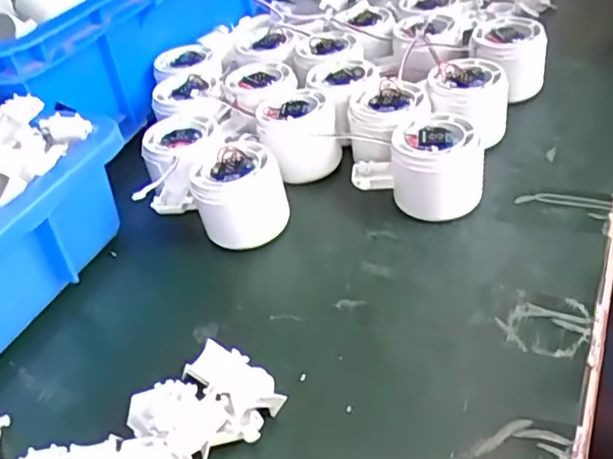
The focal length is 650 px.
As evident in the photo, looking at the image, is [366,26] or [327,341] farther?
[366,26]

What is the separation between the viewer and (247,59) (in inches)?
21.81

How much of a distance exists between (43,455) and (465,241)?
26.6 cm

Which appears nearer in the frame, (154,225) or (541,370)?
(541,370)

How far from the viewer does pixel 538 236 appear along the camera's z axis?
0.404 m

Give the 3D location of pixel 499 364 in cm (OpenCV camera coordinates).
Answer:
(9.9, 6.9, 33.1)

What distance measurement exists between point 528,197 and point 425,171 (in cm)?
8.5

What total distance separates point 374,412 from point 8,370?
8.66 inches

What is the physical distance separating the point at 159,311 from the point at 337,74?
0.752 feet

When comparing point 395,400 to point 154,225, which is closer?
point 395,400

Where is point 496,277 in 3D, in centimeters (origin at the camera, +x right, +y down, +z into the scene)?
(11.1, 2.8, 37.7)

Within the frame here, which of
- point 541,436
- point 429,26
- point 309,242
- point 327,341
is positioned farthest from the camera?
point 429,26

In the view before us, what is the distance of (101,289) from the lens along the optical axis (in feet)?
1.416

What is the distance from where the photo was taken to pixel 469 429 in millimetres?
304

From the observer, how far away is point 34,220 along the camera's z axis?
0.365 meters

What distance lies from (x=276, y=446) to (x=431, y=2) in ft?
1.426

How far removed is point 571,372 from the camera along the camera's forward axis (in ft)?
1.053

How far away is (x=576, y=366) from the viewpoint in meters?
0.322

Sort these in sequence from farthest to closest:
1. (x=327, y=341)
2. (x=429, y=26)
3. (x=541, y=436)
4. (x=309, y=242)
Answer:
(x=429, y=26) > (x=309, y=242) > (x=327, y=341) > (x=541, y=436)

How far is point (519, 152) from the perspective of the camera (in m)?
0.469

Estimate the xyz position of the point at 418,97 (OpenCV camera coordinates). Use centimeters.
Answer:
(7.8, -9.3, 45.2)

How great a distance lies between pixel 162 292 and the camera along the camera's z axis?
41.9 centimetres
